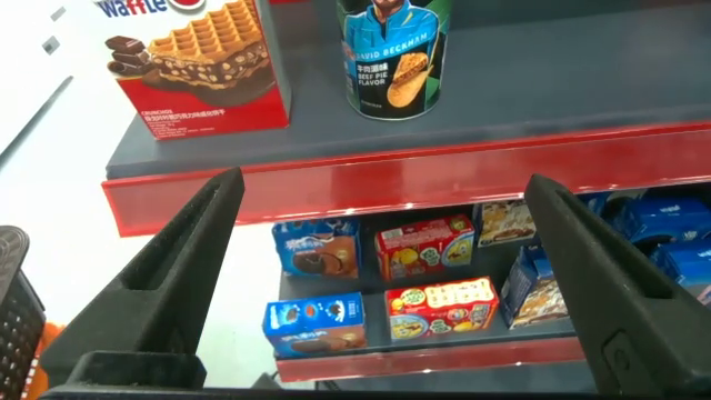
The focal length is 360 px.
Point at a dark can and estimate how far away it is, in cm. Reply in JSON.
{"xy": [393, 29], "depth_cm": 19.9}
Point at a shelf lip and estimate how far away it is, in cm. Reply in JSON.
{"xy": [541, 350], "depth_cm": 52.5}
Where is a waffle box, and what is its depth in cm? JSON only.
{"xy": [193, 65], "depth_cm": 21.1}
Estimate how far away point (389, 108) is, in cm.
23.6
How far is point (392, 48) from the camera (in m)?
0.207
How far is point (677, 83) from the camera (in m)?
0.245
